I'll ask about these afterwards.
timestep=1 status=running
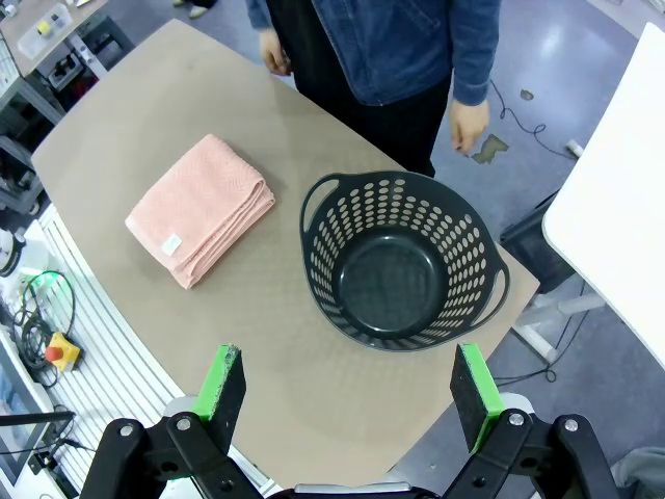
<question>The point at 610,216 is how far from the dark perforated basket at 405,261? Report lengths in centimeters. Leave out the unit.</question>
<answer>48.6</answer>
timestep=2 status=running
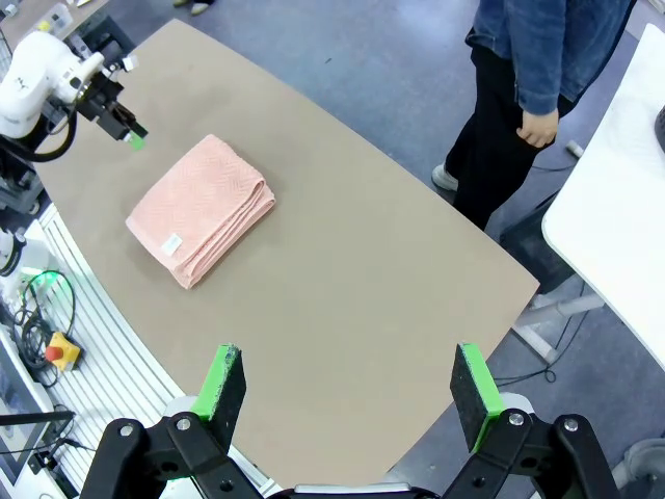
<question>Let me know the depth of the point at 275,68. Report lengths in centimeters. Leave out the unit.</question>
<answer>190.0</answer>
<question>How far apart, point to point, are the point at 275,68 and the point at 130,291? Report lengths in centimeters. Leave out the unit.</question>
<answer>164.6</answer>
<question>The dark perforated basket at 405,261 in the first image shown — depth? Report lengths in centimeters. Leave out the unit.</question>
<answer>66.2</answer>
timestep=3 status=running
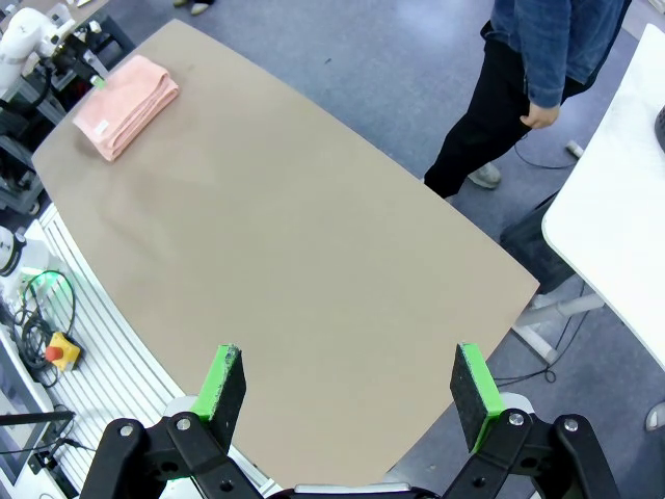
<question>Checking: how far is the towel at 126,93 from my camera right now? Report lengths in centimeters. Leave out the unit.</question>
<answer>76.9</answer>
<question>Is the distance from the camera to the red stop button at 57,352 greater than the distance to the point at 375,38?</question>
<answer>no</answer>
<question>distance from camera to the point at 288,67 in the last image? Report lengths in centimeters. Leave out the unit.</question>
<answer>189.6</answer>
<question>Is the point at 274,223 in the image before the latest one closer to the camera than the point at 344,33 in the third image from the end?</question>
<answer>no</answer>
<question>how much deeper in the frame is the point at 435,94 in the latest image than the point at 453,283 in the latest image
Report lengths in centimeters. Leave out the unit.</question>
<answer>113.0</answer>
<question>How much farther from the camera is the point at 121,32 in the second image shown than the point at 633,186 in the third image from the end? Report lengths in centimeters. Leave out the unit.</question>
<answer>114.0</answer>
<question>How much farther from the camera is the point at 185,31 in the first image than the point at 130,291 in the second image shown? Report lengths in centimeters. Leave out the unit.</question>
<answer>18.6</answer>
